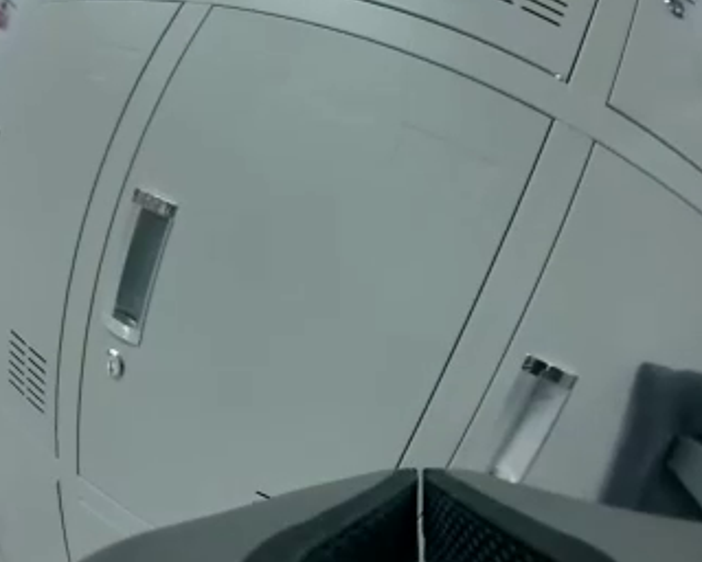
Looking at this photo, what's the depth of pixel (x=198, y=102)?

Pixel (x=198, y=102) is at a depth of 21.0 centimetres.

How far is pixel (x=319, y=216) from me, looking through this camera?

From the viewpoint of this photo, pixel (x=319, y=216) is 19.9 centimetres away.

I want to know how far pixel (x=374, y=172) is from the camera.

The distance from the camera to pixel (x=374, y=172) is 19.2 centimetres.

What's the distance from my viewpoint to pixel (x=360, y=194)?

Looking through the camera, pixel (x=360, y=194) is about 19.4 centimetres away.

What distance is there between pixel (x=417, y=301) and pixel (x=319, y=216)?

The real-world distance between pixel (x=417, y=301) and pixel (x=319, y=216) is approximately 7.8 centimetres.

